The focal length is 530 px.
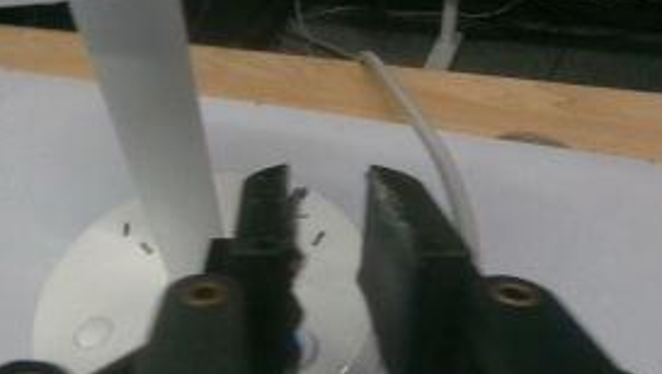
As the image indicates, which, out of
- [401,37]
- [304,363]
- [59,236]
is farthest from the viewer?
[401,37]

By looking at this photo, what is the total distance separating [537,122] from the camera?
328mm

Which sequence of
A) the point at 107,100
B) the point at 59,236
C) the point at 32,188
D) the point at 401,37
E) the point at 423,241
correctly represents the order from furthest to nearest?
the point at 401,37 > the point at 32,188 > the point at 59,236 > the point at 107,100 > the point at 423,241

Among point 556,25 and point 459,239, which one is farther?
point 556,25

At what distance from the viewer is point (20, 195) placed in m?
0.253

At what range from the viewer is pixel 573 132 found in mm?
320

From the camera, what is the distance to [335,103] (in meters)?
0.350

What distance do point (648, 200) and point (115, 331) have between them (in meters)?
0.225

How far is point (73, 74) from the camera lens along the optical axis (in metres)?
0.376

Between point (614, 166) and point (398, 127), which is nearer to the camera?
point (614, 166)

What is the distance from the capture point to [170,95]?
12.0 centimetres

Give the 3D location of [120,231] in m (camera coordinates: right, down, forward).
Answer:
(-0.079, 0.017, 0.191)

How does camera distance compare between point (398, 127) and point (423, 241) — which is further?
point (398, 127)

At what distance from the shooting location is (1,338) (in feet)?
0.624

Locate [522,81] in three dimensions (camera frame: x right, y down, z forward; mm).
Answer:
(125, -70, 361)

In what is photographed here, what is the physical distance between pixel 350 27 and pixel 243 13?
0.409 m

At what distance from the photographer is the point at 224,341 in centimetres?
6.1

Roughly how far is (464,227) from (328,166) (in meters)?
0.075

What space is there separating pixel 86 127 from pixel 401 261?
270 mm

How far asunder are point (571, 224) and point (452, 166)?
55mm

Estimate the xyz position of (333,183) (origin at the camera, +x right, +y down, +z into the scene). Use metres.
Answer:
(0.000, -0.002, 0.256)

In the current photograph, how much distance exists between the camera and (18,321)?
0.196 metres

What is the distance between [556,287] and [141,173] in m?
0.159
